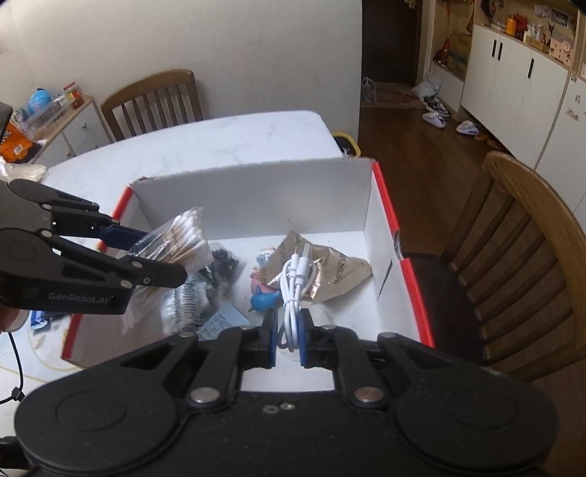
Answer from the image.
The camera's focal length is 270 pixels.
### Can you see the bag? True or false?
true

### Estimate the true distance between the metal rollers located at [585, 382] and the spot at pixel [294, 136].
The camera can't see the metal rollers from here.

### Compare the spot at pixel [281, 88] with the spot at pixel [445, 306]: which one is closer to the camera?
the spot at pixel [445, 306]

